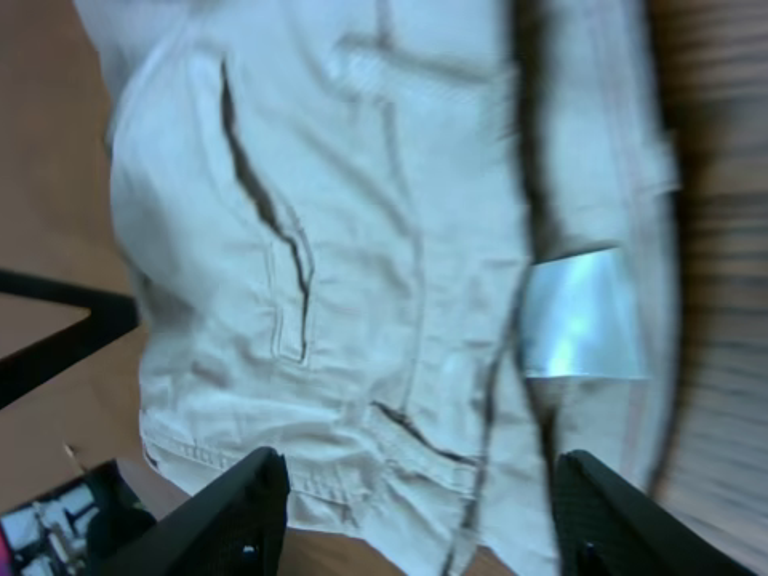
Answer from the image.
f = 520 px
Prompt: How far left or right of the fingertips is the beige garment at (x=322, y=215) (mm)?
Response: It comes to 34 millimeters left.

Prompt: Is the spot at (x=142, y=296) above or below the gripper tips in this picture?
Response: The spot at (x=142, y=296) appears above the gripper tips in the picture.

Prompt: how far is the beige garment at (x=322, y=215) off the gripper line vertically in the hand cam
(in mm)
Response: Moving 18 millimeters up aligns it.

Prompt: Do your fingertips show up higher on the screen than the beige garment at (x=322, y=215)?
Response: No.

